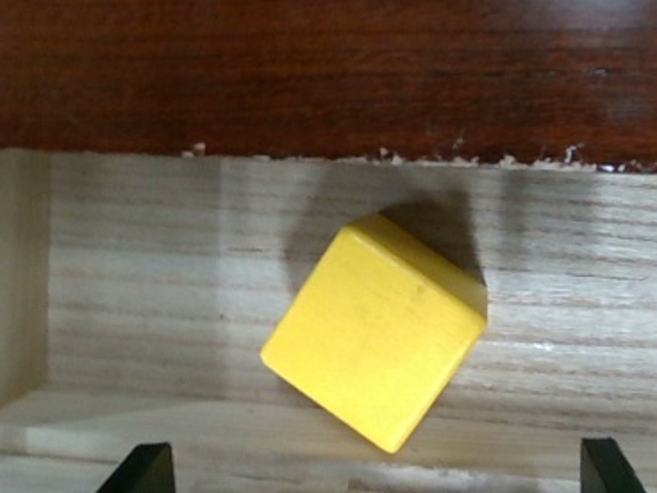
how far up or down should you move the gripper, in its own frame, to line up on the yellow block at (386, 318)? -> 2.2 cm up
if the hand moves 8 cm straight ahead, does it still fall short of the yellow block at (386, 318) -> No
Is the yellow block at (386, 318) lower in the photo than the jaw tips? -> No
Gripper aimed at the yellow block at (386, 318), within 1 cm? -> No
